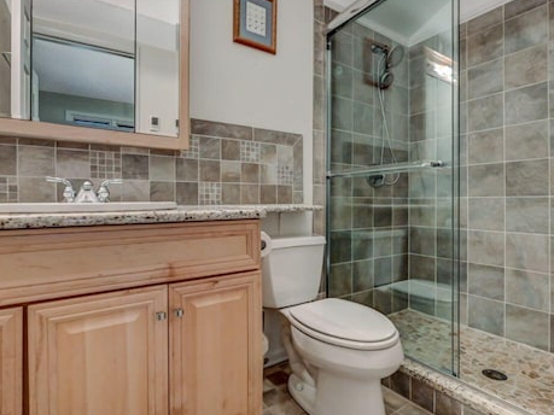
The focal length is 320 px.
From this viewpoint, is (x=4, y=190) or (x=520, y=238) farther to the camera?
(x=520, y=238)

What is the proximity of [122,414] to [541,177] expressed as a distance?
230 centimetres

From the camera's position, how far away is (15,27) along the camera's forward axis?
1.18 metres

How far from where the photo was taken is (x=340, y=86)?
2074 millimetres

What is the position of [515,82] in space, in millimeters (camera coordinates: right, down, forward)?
(1469, -768, 1920)

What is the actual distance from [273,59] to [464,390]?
6.17 feet

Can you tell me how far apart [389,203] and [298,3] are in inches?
53.3

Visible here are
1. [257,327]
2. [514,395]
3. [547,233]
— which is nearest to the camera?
[257,327]

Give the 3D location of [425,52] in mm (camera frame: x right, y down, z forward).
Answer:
(800, -835, 1689)

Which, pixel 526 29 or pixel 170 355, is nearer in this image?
pixel 170 355

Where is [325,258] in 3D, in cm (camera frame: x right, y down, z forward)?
(31, 33, 206)

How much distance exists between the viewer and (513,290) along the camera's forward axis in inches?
76.9

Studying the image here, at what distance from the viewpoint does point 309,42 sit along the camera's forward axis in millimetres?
1977

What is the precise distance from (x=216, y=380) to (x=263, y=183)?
1.02 metres

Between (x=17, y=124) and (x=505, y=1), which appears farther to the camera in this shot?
(x=505, y=1)

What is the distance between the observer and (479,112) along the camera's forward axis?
6.88ft

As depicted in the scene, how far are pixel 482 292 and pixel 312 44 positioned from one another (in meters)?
1.96

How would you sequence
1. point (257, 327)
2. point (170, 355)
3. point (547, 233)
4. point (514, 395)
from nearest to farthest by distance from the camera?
point (170, 355), point (257, 327), point (514, 395), point (547, 233)

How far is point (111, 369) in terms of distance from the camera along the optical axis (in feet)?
2.87

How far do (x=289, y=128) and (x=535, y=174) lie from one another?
4.86 feet

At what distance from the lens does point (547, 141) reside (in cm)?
180

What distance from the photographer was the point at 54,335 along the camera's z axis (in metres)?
0.81

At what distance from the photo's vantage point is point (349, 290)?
205 centimetres
